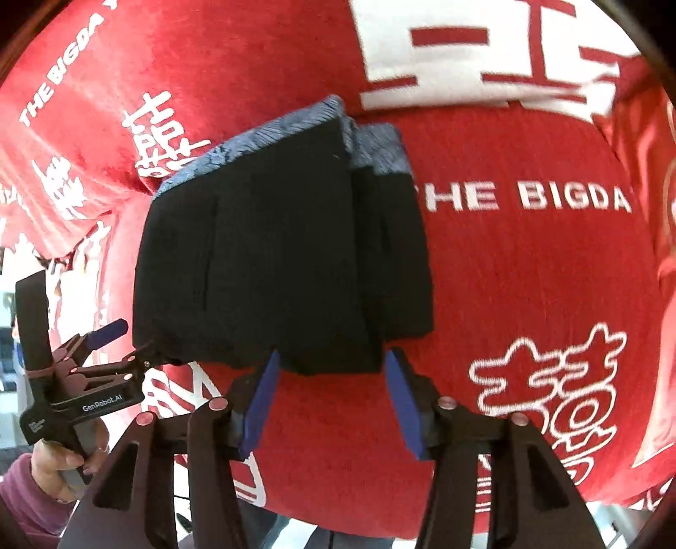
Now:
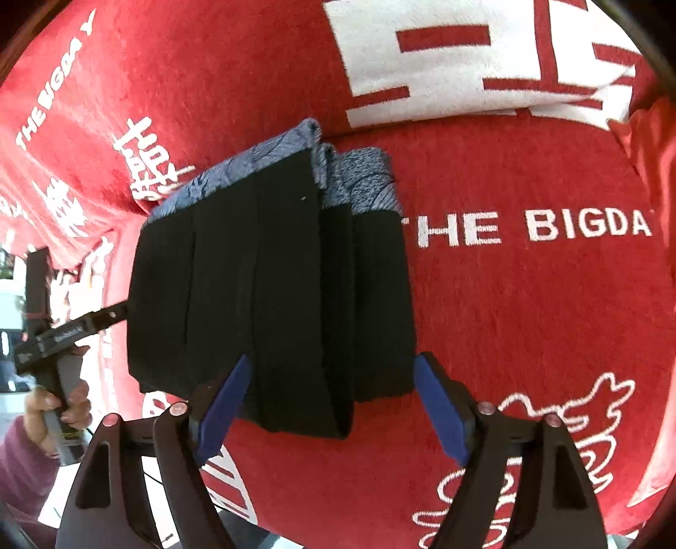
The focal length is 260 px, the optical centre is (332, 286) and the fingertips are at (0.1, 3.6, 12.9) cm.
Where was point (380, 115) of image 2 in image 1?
[391, 100]
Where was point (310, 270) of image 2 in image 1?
[344, 219]
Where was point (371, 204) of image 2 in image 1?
[392, 167]
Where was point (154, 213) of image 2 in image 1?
[168, 182]
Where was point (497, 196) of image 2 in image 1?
[494, 170]
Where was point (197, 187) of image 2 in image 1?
[219, 154]
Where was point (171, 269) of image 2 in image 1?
[189, 233]
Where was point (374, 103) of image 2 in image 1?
[386, 88]
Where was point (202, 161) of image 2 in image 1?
[218, 135]
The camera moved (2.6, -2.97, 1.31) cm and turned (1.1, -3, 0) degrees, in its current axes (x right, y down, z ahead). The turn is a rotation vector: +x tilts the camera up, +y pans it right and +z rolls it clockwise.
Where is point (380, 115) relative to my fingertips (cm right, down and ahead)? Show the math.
Match in image 1: (391, 100)
Lens distortion: too large to triangulate
Depth ≈ 18.6 cm
Right of the camera ≈ 4.1 cm
Down from the camera ≈ -14.7 cm
From the fingertips = (right, down, depth) - fingertips = (4.1, -14.7, 18.6) - (0.1, 3.6, 12.9) = (4.0, -18.3, 5.7) cm
Between the fingers? no
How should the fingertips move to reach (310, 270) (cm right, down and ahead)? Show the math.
Match in image 1: (344, 219)
Lens distortion: small
With the camera's turn undone = (344, 219) rotated by (-1.1, 3, 0) degrees = (358, 224)
Disparity in x = 358 - 310 = 48 px
Pixels from centre = 358 - 332 = 26 px
Depth = (focal length × move right - pixels from centre × move ahead) / disparity = (260 × 2.6 - 26 × 1.31) / 48 = (676 - 34.06) / 48 = 641.94 / 48 = 13.4 cm
Right of the camera = (x - centre x) × depth / focal length = (310 - 332) × 13.4 / 260 = -1.1 cm
Down from the camera = (y - centre y) × depth / focal length = (270 - 286) × 13.4 / 260 = -0.8 cm
From the fingertips = (right, down, depth) - fingertips = (-1.1, -0.8, 13.4) - (0.1, 3.6, 12.9) = (-1.2, -4.4, 0.5) cm
Between the fingers? no
